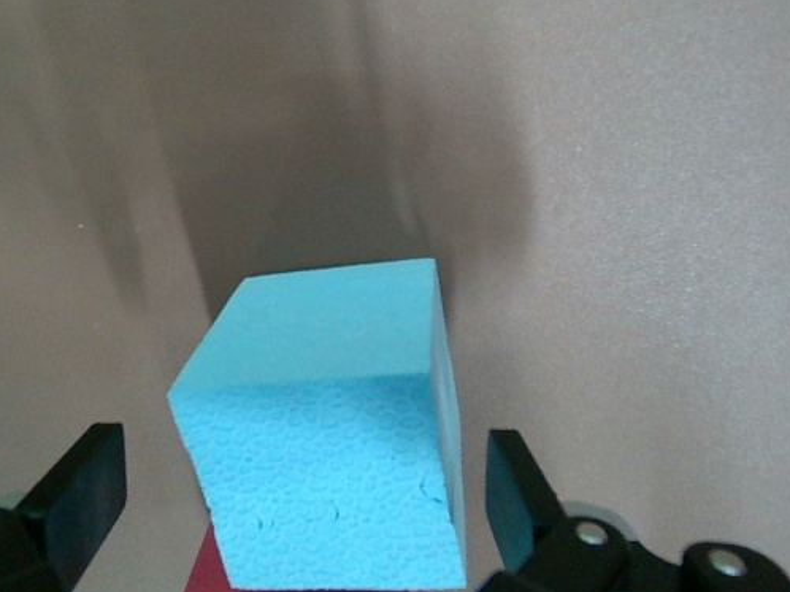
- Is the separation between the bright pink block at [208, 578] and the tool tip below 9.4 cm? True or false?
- true
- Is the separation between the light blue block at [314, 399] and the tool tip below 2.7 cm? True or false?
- false
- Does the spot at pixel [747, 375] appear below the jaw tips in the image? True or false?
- false
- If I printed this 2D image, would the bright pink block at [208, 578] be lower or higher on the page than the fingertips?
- lower
